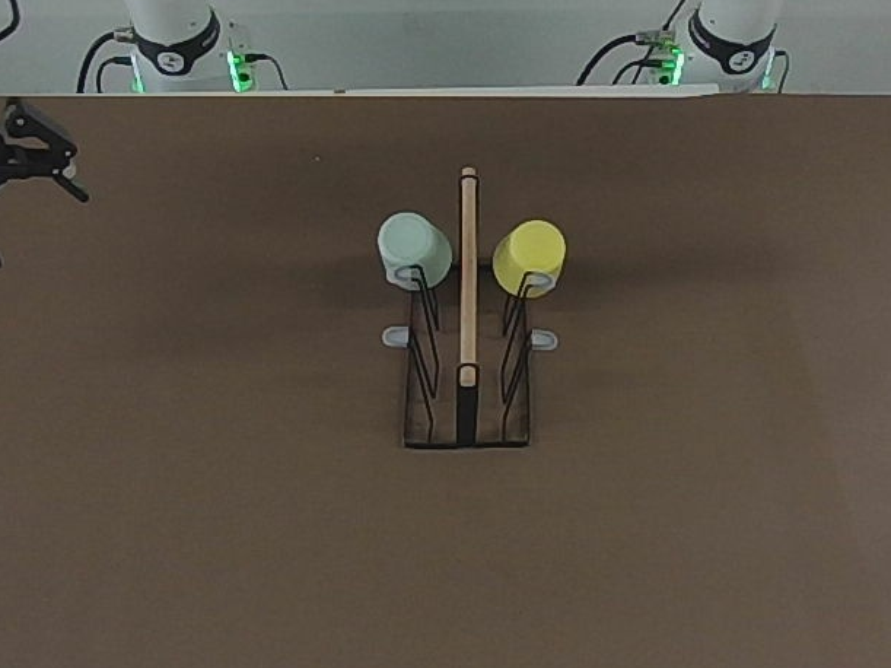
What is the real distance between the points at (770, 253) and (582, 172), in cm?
25.6
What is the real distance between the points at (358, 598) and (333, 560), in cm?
4.5
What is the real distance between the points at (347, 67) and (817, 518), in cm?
145.2
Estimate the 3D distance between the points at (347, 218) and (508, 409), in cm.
32.9
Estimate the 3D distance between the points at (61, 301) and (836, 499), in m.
0.88
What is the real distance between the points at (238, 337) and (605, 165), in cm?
52.0
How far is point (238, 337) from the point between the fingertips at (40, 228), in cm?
29.2
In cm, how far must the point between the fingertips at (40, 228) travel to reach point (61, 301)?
29.7
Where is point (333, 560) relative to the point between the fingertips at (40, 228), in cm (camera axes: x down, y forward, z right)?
32.0, 10.2, 23.8
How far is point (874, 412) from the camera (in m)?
0.97
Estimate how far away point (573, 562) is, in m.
0.88
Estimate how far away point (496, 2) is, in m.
1.88
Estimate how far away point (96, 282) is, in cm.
105.5
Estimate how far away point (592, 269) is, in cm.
107.9
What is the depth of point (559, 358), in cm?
100.9
